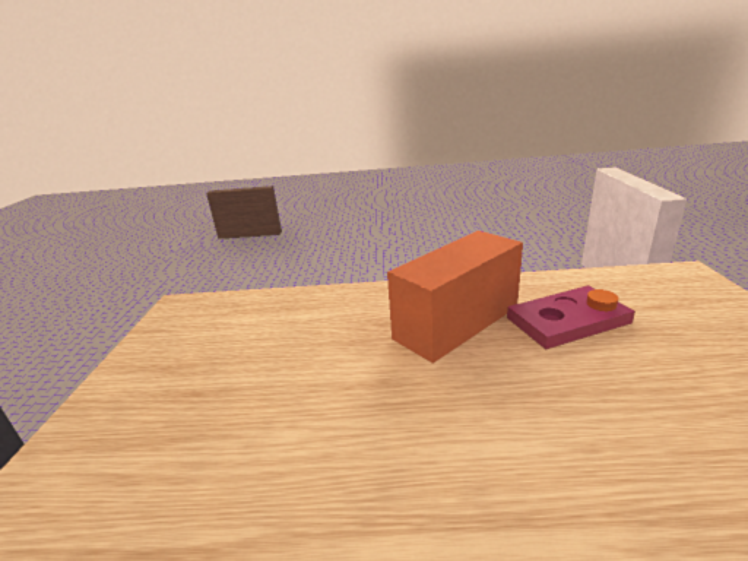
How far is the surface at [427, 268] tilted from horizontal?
0°
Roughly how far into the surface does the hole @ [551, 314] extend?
12 mm
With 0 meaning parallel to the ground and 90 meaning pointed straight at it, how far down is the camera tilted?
27°
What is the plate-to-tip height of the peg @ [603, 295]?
13 mm
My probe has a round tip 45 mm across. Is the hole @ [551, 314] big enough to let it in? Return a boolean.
false
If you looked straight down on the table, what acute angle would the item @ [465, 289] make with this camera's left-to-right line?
40°
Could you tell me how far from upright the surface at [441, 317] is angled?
0°
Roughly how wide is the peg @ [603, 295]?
36 mm
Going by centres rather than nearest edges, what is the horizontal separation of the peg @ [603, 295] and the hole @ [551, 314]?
73 mm
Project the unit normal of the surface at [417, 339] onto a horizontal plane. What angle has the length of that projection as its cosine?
0°
